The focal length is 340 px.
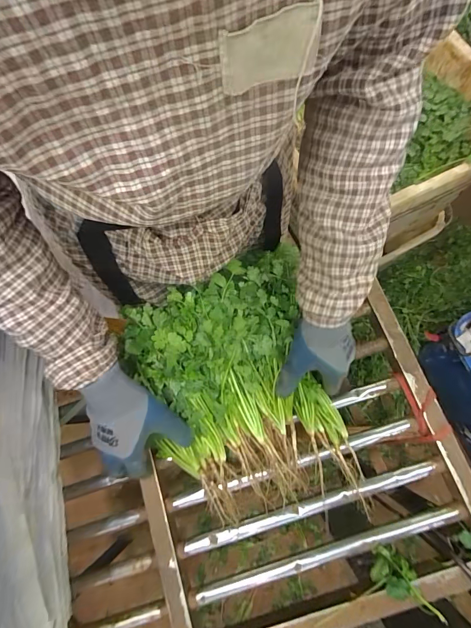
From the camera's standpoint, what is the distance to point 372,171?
0.340m

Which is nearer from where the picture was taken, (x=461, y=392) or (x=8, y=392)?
(x=8, y=392)

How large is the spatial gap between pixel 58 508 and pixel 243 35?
58.0 cm

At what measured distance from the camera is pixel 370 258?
1.220 feet

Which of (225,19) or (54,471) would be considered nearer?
(225,19)

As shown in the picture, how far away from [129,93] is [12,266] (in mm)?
220

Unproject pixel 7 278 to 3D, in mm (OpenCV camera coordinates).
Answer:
(-223, -35, 328)

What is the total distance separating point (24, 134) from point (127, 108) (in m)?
0.063

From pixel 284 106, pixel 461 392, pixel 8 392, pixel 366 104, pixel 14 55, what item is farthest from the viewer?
pixel 461 392

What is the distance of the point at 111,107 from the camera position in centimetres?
20.9

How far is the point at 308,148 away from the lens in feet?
1.191

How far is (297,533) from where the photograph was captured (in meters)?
1.202

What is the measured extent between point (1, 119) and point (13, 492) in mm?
408

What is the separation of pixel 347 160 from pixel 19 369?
1.521 feet

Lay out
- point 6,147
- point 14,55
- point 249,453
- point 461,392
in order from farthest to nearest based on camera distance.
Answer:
point 461,392 → point 249,453 → point 6,147 → point 14,55

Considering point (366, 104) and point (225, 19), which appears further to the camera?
point (366, 104)

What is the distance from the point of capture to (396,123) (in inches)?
12.24

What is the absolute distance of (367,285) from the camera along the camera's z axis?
392mm

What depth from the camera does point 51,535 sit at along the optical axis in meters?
0.447

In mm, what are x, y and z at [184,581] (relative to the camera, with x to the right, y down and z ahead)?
(-70, 368, 461)

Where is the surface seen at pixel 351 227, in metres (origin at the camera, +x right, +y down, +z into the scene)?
(0.122, -0.090, 0.359)

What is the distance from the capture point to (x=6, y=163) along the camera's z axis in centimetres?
20.8

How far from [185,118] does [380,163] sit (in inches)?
8.11
